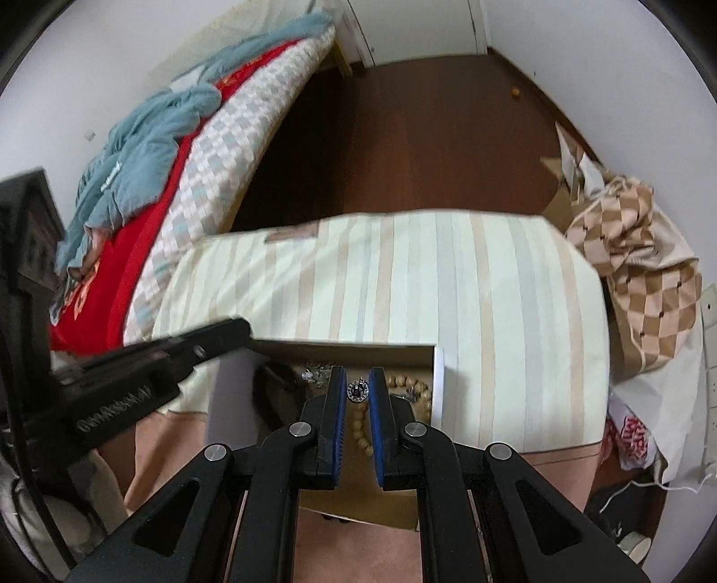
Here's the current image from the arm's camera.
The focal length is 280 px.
> How far from the camera would you say the surface at (x=336, y=356) is?
About 8.4 inches
> If you stretched a string from the surface at (x=198, y=399) straight to the surface at (x=447, y=400), how long would it be?
About 10.6 inches
> Say the depth of the surface at (x=447, y=400).
About 8.3 inches
> Out of the surface at (x=281, y=406) and the surface at (x=464, y=143), which one is the farther away?
The surface at (x=464, y=143)
> Is it the case that the surface at (x=222, y=361) lies farther from the camera than the surface at (x=198, y=399)? Yes or no?
No
> For this image, determine the depth of the surface at (x=308, y=295).
About 11.2 inches
> Give the 3D distance separating the surface at (x=281, y=406) and the surface at (x=464, y=143).
About 43.7 inches
